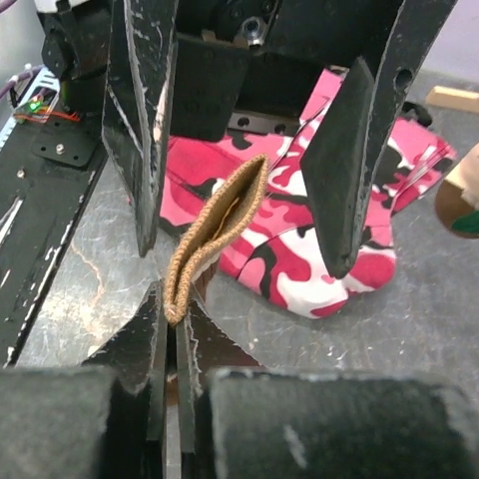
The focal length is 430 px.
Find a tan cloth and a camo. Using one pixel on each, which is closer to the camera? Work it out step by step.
Tan cloth: pixel (232, 207), depth ≈ 14.1 cm
Camo: pixel (272, 261), depth ≈ 42.8 cm
Depths: 14.1 < 42.8
Closer: tan cloth
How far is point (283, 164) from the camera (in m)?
0.49
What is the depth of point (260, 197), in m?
0.14
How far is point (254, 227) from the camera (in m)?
0.45
